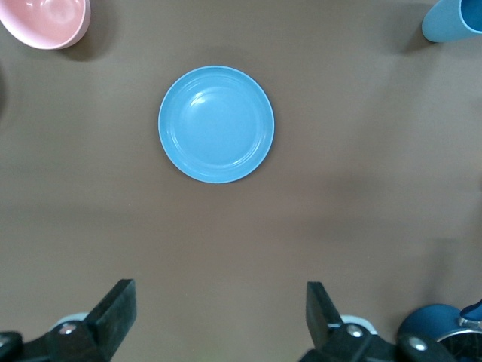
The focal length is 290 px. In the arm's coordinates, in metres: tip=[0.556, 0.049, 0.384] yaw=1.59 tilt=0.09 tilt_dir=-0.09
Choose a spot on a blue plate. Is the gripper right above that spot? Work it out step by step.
Blue plate: pixel (216, 123)
Where the gripper would land: (236, 172)
Error right in the image ≈ -0.035 m
Error up in the image ≈ 0.088 m
Image right, in the arm's axes = (cos(yaw), sin(yaw)) = (cos(1.59), sin(1.59)) = (-0.019, 1.000)
Image up, in the arm's axes = (-sin(yaw), cos(yaw)) = (-1.000, -0.019)
Move = error right × image right + error up × image up = -0.035 × (-0.019, 1.000) + 0.088 × (-1.000, -0.019) = (-0.087, -0.037) m
Target = tip + move = (0.556, 0.049) + (-0.087, -0.037) = (0.469, 0.012) m
Length of the move = √((-0.087)² + (-0.037)²) = 0.095 m
Lined up (within 0.02 m)? 0.095 ≥ 0.02, so no
